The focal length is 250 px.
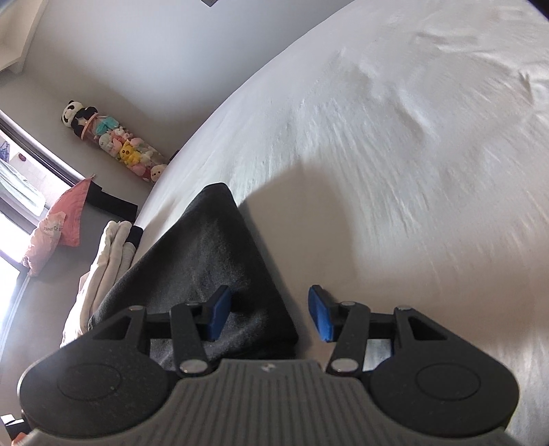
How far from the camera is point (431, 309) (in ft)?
0.33

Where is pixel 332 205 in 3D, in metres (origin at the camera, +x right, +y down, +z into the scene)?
(0.047, -0.019, 0.189)

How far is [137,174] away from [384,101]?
2158 mm

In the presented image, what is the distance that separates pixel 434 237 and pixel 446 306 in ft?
0.13

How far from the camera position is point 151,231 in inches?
22.76

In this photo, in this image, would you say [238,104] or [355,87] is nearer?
[355,87]

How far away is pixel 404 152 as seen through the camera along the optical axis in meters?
0.16

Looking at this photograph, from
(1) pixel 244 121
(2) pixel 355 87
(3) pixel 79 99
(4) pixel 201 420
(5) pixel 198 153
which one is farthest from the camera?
(3) pixel 79 99

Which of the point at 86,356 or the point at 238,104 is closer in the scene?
the point at 86,356

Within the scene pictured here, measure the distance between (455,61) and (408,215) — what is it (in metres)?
0.18

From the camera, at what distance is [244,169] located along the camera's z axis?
34.8cm

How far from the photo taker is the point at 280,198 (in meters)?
0.24

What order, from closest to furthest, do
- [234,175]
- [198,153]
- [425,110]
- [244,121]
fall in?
[425,110], [234,175], [244,121], [198,153]

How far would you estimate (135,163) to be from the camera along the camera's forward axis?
185.6 centimetres

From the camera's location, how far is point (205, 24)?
125.9 cm

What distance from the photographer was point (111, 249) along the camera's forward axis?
1.811 ft

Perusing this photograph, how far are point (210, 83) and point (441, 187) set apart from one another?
6.170ft

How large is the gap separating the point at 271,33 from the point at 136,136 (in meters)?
1.38

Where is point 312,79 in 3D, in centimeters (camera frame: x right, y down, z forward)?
(6.9, -24.8, 36.7)

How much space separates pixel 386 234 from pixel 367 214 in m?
0.02

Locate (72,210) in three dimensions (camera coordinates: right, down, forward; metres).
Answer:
(-1.240, -0.132, 1.262)

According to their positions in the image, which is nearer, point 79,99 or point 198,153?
point 198,153

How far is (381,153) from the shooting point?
7.01 inches
